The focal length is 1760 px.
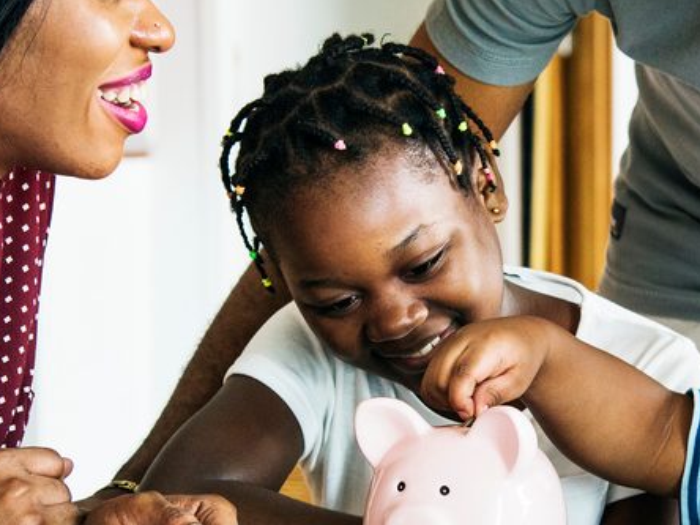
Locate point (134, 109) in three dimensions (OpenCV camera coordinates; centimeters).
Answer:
(-17, -12, 141)

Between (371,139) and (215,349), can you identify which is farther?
(215,349)

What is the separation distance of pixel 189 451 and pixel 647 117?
75 cm

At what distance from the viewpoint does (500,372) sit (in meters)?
1.35

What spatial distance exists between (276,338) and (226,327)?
20 centimetres

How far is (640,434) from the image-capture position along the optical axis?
4.65 ft

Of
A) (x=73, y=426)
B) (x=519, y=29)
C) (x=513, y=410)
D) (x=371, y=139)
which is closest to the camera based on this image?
(x=513, y=410)

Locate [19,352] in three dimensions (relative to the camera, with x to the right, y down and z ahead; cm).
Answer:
(-26, 7, 145)

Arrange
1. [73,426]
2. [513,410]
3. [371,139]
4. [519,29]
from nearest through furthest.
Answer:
[513,410], [371,139], [519,29], [73,426]

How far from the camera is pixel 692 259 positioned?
1.97 meters

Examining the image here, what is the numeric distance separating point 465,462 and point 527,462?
0.04 meters

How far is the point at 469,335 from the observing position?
53.3 inches

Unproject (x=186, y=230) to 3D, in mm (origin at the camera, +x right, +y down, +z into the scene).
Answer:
(-360, -70, 3955)

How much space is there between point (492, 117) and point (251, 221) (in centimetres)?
42

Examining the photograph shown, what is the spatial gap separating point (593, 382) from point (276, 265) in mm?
324

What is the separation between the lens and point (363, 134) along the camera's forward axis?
1.50 meters

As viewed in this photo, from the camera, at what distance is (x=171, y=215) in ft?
12.9

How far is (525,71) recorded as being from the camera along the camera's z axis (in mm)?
1879

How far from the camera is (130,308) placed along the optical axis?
12.6 feet

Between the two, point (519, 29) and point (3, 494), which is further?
point (519, 29)

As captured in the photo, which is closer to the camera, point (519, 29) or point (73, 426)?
point (519, 29)

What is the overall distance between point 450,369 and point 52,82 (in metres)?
0.37

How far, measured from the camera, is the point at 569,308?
63.8 inches
